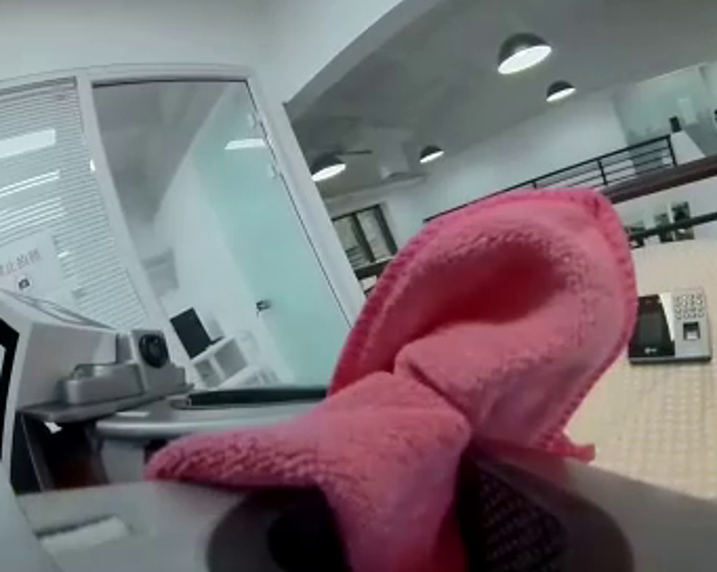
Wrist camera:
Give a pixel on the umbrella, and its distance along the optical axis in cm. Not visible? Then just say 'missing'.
missing

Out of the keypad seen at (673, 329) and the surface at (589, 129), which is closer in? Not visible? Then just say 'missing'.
keypad seen at (673, 329)

